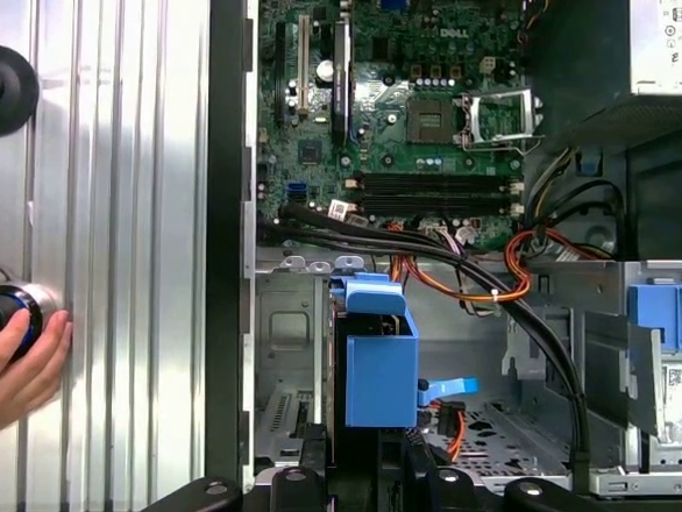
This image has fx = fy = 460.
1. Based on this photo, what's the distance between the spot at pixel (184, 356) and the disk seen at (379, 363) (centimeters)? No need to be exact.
35 centimeters
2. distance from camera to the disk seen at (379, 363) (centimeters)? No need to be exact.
12 centimeters
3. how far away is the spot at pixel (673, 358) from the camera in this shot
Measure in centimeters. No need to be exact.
28 centimeters
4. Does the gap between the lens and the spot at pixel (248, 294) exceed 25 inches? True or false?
false
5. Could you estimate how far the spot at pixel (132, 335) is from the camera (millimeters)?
428 millimeters
